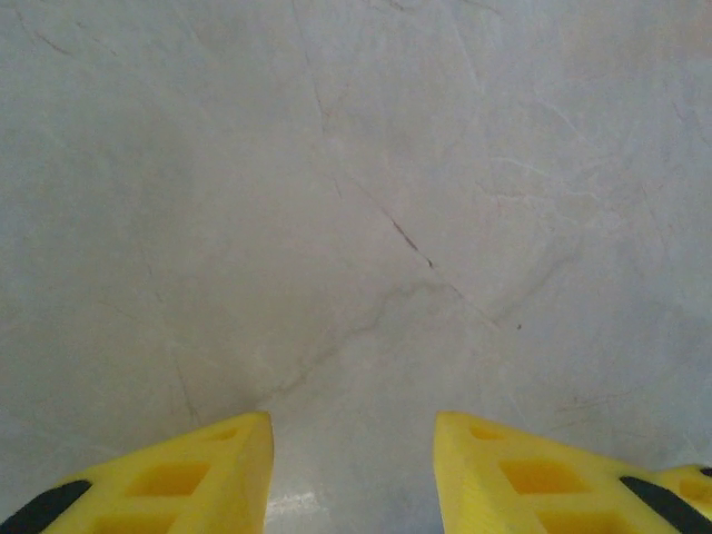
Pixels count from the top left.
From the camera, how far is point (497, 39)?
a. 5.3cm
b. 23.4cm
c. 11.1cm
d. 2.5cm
c
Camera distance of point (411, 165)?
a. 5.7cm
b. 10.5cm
b
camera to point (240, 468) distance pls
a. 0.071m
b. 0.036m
a
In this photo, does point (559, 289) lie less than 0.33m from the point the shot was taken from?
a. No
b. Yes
b
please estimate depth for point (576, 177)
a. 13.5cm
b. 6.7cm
a
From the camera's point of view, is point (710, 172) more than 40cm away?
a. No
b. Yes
a
